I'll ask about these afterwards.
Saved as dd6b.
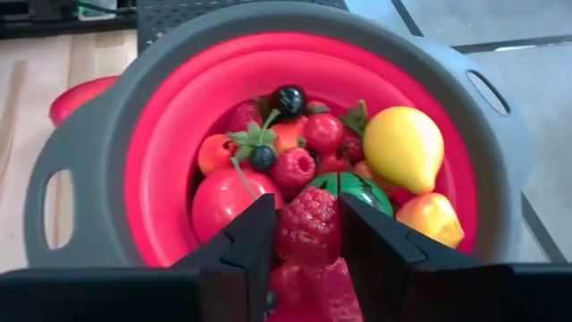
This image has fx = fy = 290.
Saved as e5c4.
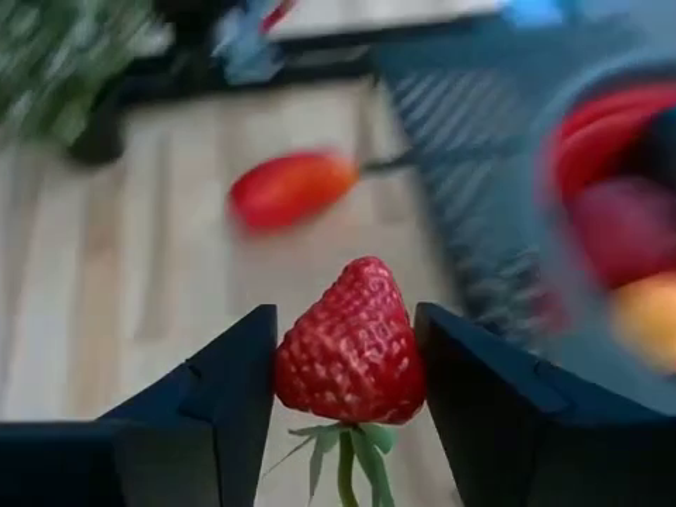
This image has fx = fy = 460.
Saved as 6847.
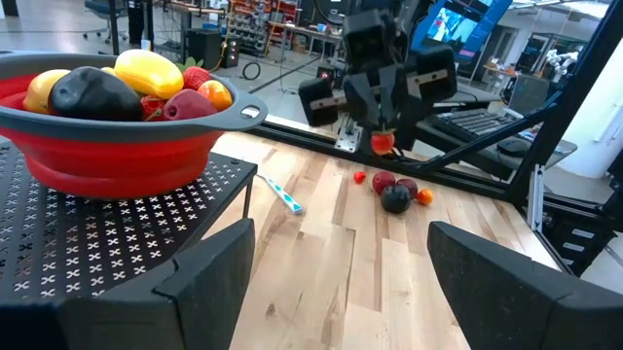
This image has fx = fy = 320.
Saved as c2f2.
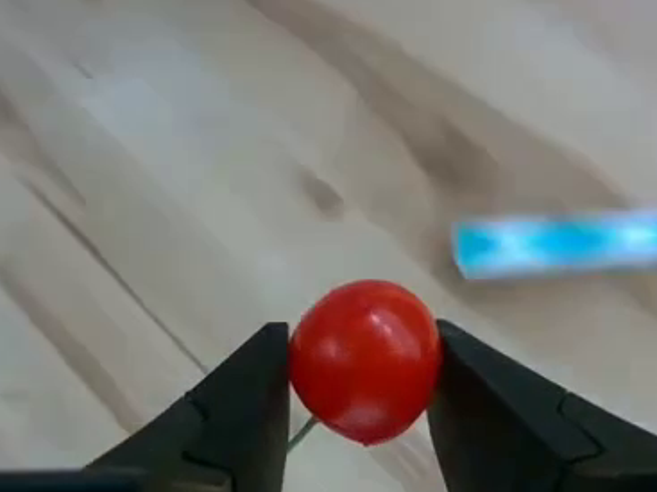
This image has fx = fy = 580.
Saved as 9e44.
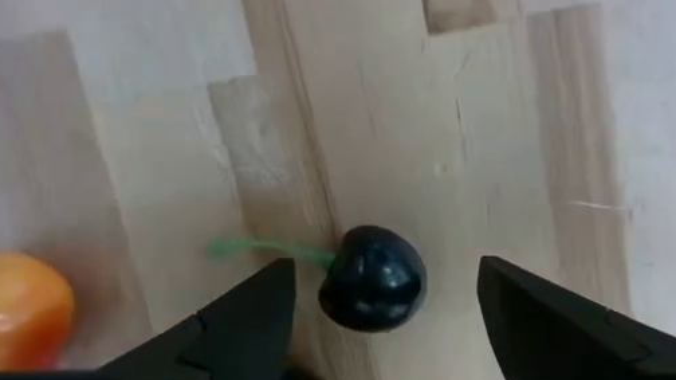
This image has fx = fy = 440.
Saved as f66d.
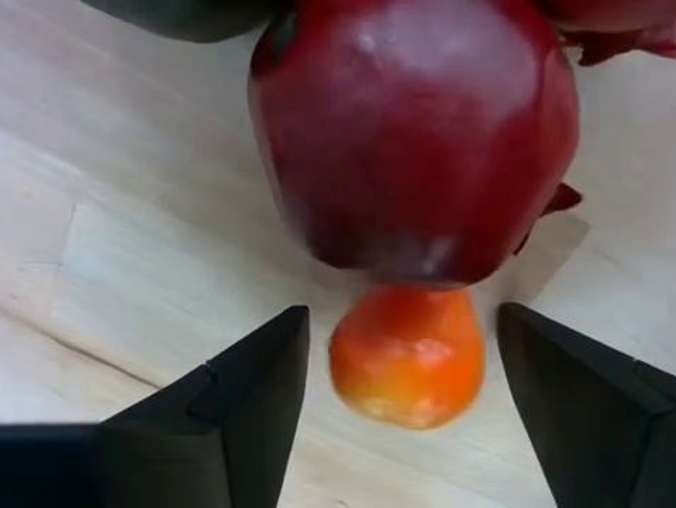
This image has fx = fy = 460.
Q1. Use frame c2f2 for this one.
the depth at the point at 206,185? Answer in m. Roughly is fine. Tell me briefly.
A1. Estimated at 0.23 metres.

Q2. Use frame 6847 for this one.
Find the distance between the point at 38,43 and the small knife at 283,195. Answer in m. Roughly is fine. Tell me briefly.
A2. roughly 3.50 metres

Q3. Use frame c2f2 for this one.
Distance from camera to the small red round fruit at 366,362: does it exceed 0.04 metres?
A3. Yes

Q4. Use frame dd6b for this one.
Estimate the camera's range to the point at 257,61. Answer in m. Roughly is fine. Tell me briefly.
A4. Somewhere near 0.19 metres.

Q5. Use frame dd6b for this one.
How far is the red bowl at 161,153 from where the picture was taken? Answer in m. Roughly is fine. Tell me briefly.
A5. Approximately 0.16 metres.

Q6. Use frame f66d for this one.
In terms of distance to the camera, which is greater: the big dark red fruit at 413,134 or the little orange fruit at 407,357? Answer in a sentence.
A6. The little orange fruit is farther.

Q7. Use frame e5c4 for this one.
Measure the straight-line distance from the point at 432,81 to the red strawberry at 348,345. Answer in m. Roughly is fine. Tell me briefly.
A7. About 0.29 metres, straight-line.

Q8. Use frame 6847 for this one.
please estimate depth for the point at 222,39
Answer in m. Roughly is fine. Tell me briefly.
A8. Estimated at 3.41 metres.

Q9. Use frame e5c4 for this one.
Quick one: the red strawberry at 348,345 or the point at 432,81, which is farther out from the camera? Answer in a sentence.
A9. I'd go with the point at 432,81.

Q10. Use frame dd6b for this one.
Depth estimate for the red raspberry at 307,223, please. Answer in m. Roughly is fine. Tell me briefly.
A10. 0.09 metres, roughly.

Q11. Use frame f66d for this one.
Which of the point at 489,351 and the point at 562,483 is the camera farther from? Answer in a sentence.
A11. The point at 489,351 lies farther out.

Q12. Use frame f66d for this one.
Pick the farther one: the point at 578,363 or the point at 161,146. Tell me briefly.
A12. Probably the point at 161,146.

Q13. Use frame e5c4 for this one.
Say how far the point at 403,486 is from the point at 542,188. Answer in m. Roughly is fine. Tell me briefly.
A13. Around 0.23 metres.

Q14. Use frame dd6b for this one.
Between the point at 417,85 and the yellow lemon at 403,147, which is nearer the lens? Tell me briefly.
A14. Looks like the yellow lemon at 403,147.

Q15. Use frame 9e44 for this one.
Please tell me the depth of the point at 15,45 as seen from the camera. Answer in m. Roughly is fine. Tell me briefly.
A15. Roughly 0.11 metres from the viewpoint.

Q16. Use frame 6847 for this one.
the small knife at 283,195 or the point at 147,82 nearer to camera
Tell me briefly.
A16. The point at 147,82, by the look of it.

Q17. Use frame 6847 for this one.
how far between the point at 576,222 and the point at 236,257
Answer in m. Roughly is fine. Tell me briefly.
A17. About 0.79 metres, straight-line.

